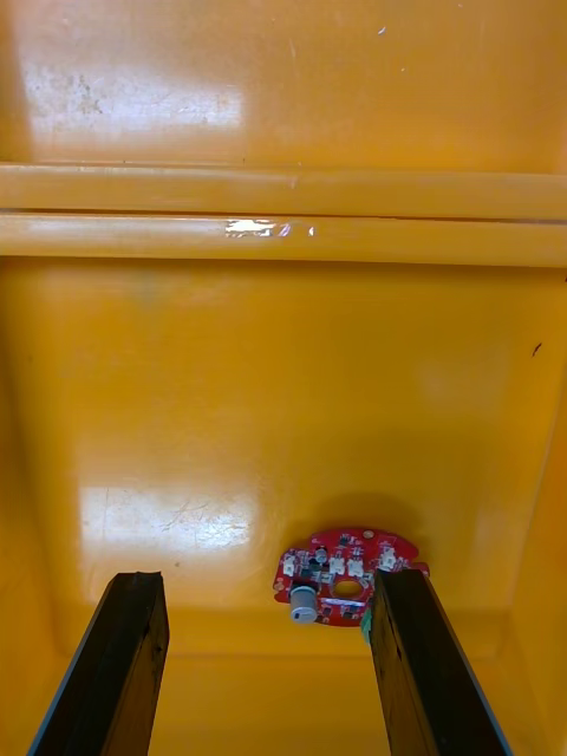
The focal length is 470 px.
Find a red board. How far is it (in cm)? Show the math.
Location: (343, 575)
Edges: (291, 611), (394, 534)
Apparent size = √((394 - 291)² + (611 - 534)²) = 129 px
True size ≈ 7.7 cm
Depth = focal length · true size / apparent size = 470 · 7.7 / 129 = 28.1 cm
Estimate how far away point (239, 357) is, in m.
0.246
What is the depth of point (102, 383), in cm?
25.1
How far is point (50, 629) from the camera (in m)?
0.300
